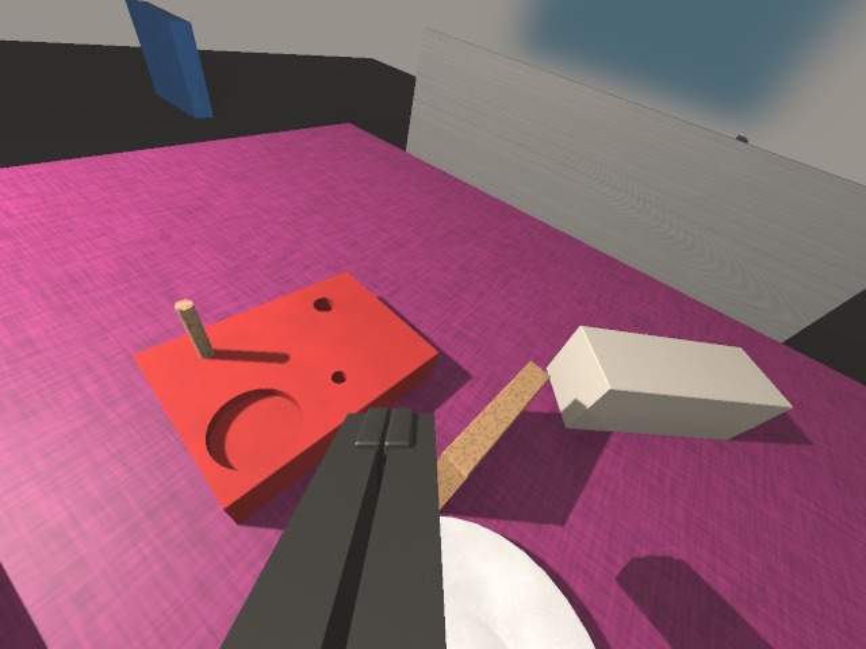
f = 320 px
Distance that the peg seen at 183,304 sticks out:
4.6 cm
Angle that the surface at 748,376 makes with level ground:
0 deg
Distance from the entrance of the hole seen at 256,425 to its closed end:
0.8 cm
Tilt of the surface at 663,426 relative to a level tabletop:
90 deg
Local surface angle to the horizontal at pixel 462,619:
0 deg
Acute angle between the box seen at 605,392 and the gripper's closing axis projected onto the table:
1 deg
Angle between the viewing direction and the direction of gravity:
45 deg
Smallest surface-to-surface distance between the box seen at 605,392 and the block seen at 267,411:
11.8 cm
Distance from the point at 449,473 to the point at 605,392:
13.8 cm
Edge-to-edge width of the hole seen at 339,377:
1.1 cm
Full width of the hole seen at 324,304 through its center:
1.7 cm
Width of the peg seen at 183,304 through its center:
0.9 cm
